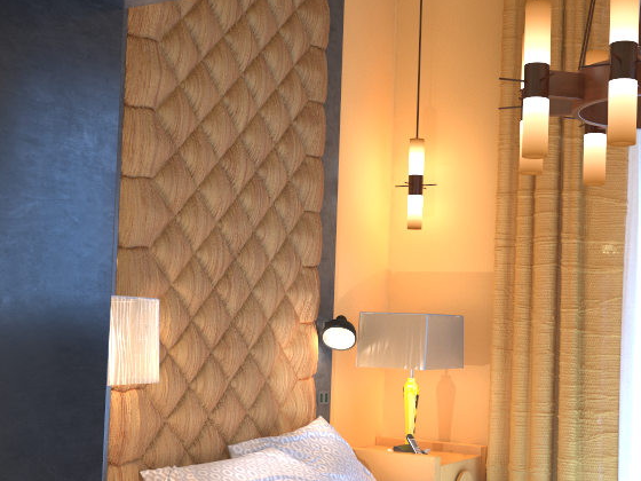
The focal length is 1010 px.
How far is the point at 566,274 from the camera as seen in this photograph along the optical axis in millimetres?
5419

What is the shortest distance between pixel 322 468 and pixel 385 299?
161cm

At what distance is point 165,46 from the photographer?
4.42 m

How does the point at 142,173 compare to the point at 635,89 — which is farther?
the point at 142,173

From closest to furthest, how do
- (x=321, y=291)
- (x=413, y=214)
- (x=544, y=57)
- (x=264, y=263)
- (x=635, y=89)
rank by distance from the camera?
(x=635, y=89) → (x=544, y=57) → (x=264, y=263) → (x=321, y=291) → (x=413, y=214)

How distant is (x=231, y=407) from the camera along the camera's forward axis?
186 inches

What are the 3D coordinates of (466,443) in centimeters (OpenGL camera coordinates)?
(85, -119, -586)

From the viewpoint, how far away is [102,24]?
96.7 inches

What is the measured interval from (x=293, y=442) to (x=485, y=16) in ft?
9.18

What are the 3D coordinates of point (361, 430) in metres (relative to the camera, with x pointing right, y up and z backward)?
(0.24, -1.12, -5.94)

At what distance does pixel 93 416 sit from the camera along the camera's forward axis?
2.41 meters

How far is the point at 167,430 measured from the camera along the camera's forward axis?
14.4ft

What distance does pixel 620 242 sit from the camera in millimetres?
5320

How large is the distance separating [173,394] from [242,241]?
84cm

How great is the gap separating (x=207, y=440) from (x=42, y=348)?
2.40 meters

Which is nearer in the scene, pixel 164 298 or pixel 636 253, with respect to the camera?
pixel 164 298

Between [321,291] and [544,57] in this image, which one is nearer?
[544,57]

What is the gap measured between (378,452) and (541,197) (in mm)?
1646

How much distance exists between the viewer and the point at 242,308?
16.0 feet

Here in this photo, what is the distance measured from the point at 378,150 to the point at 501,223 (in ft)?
3.12

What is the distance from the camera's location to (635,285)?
5255 millimetres

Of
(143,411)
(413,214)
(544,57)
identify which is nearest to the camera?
(544,57)

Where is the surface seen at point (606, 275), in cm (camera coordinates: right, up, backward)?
(153, -19, -535)
